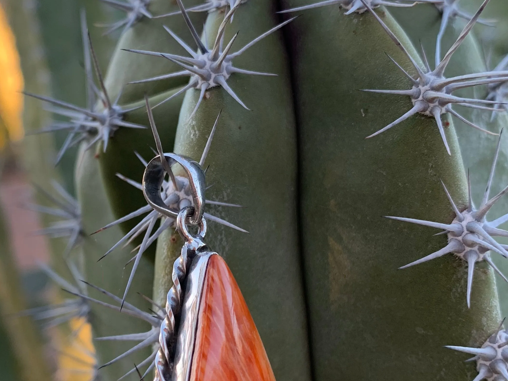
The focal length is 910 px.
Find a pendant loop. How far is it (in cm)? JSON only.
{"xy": [195, 191], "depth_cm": 11.6}
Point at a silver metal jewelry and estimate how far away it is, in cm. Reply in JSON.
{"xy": [177, 356], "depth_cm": 11.6}
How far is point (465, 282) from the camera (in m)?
0.12
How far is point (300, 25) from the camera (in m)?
0.14
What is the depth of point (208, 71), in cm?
12.4
